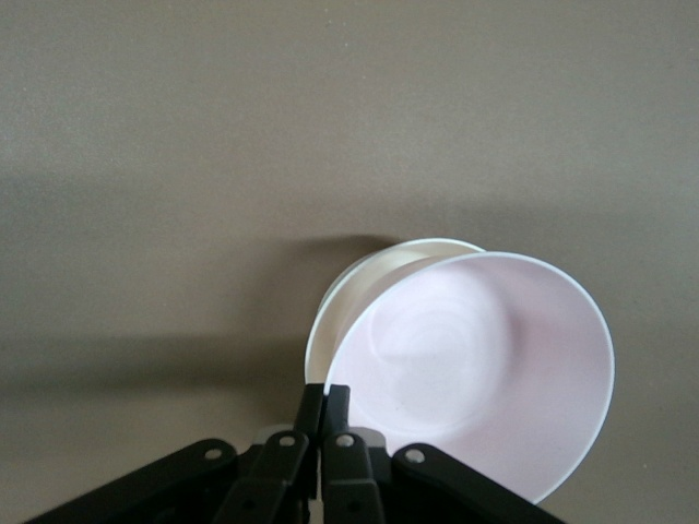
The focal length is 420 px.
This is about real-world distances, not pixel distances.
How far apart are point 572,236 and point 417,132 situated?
0.393 ft

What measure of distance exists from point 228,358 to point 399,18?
0.642 feet

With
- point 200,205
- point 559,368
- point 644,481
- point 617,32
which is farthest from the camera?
point 644,481

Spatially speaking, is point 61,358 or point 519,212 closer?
point 61,358

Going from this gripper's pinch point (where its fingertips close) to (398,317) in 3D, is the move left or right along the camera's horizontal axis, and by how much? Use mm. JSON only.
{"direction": "right", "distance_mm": 32}

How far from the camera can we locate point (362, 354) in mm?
200

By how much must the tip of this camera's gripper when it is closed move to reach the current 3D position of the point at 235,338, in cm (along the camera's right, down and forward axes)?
(-5.1, -2.5, 5.6)

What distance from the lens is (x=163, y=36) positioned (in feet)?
0.622

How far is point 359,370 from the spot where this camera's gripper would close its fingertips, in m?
0.041

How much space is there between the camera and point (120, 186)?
196 millimetres

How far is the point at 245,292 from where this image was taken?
8.58 inches

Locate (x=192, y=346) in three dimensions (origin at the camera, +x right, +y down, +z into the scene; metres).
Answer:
(-0.082, 0.041, 0.216)

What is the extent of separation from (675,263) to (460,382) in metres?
0.191

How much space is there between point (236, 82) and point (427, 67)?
98 millimetres

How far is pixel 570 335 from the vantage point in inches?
7.00

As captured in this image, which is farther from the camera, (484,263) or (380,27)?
(380,27)

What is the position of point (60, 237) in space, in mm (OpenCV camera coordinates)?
(-135, -14, 193)

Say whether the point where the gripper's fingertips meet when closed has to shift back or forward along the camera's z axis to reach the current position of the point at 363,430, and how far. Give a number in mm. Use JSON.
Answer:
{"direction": "back", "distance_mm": 26}

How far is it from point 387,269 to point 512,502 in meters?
0.130

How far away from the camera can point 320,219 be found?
0.221 m

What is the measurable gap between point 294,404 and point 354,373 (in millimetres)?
55

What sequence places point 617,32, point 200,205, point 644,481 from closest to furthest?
1. point 200,205
2. point 617,32
3. point 644,481

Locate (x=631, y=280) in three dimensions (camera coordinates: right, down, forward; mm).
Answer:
(185, 9, 278)

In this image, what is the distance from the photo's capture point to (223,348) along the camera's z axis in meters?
0.220

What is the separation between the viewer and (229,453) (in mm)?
111

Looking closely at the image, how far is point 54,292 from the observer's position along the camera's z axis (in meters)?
0.197

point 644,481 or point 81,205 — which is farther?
point 644,481
